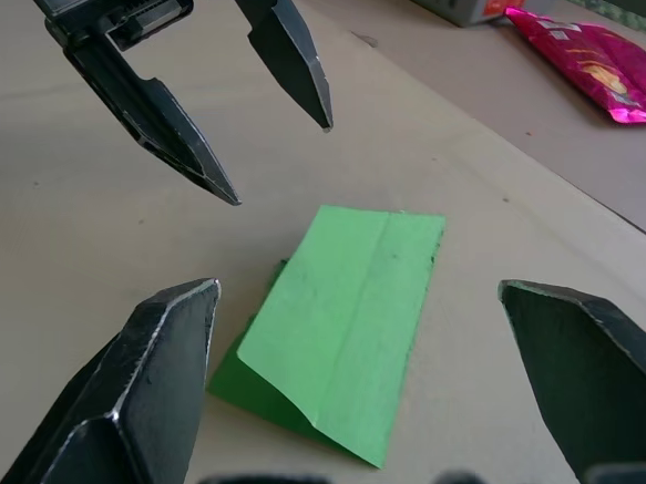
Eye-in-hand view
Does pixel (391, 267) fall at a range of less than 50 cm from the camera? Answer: Yes
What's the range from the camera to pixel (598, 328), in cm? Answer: About 6.9 cm
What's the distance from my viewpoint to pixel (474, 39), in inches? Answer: About 16.6 in
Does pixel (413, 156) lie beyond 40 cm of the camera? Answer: No
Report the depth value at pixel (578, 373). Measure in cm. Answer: About 7.4 cm
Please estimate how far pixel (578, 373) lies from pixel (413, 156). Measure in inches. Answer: About 8.6 in
